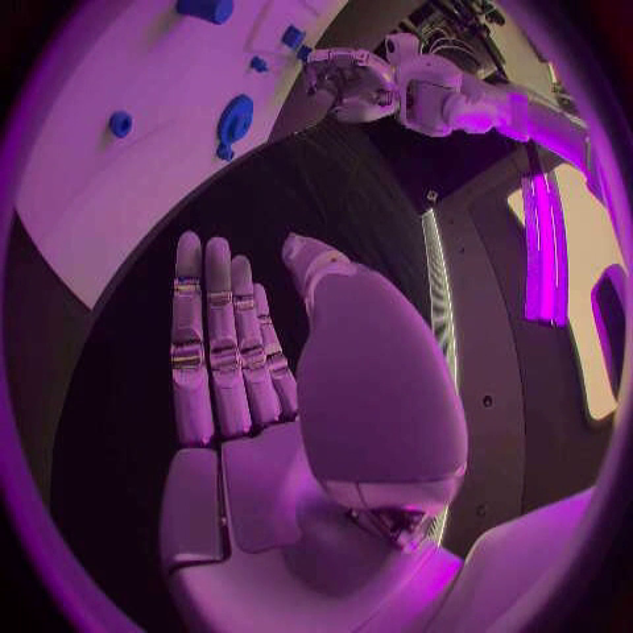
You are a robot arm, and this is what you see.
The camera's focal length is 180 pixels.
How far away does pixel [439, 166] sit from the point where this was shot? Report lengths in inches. approx. 65.8 in
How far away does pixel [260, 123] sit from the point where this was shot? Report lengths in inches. approx. 9.5 in
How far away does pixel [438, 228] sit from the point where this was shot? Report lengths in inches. approx. 71.5 in
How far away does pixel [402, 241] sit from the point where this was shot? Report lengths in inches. approx. 58.3 in
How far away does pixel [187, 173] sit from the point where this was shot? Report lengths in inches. approx. 6.7 in
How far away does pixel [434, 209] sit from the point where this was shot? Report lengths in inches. approx. 77.5 in
